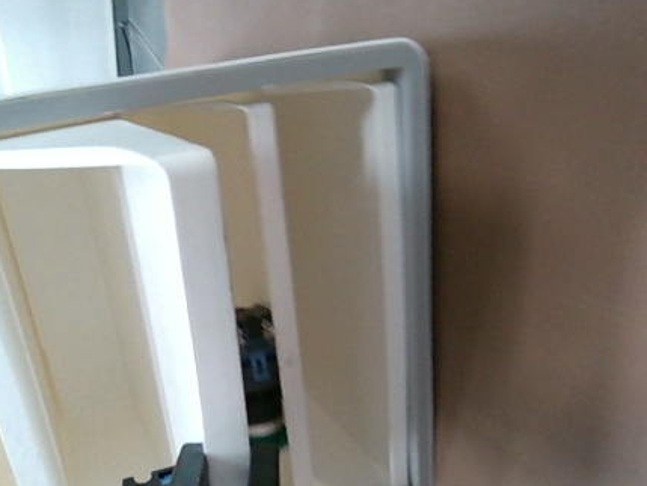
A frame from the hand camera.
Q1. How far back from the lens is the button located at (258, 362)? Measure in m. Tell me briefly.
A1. The distance between the lens and the button located at (258, 362) is 0.300 metres.

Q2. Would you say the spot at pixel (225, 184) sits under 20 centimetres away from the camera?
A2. no

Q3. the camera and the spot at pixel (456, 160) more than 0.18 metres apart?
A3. yes

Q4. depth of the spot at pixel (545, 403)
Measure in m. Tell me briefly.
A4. From where the picture was taken, the spot at pixel (545, 403) is about 0.273 metres away.

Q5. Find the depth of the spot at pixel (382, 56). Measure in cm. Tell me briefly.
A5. The spot at pixel (382, 56) lies at roughly 27.5 centimetres from the camera.

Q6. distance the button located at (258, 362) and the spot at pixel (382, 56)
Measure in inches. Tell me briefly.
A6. From the button located at (258, 362) to the spot at pixel (382, 56) it is 6.3 inches.

